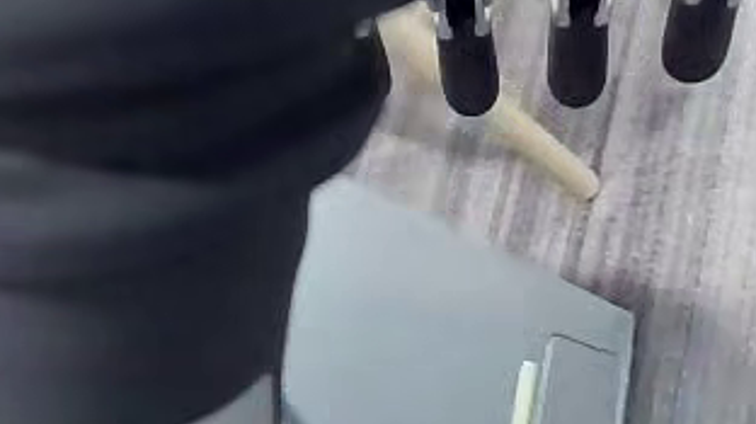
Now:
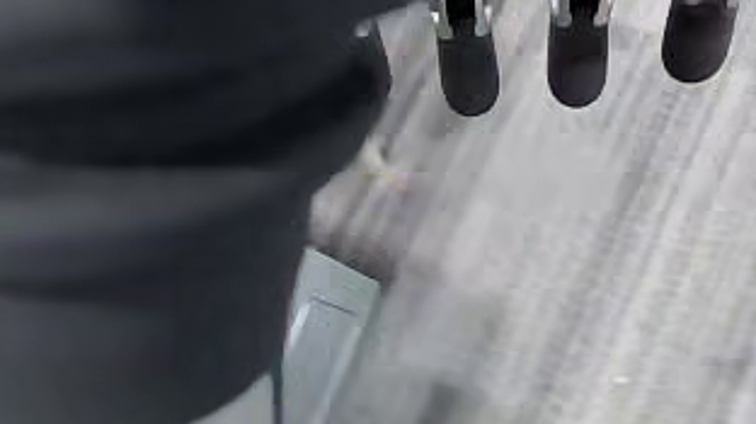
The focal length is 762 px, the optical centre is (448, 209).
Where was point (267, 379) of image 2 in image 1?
on the gripper
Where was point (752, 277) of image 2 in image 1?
out of view
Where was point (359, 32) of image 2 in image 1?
on the gripper
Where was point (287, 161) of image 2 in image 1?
on the gripper
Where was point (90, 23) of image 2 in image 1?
on the gripper
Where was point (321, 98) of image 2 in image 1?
on the gripper
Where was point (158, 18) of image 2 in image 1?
on the gripper
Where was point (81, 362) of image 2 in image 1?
on the gripper
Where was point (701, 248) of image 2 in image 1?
out of view
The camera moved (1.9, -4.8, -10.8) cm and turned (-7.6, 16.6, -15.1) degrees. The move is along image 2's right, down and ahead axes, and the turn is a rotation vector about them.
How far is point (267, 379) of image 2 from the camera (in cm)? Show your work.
In image 1: it moves with the camera, so can't triangulate
Depth ≈ 7.3 cm
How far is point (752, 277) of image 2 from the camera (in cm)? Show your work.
In image 1: out of view, so can't triangulate
Depth ≈ 57.2 cm
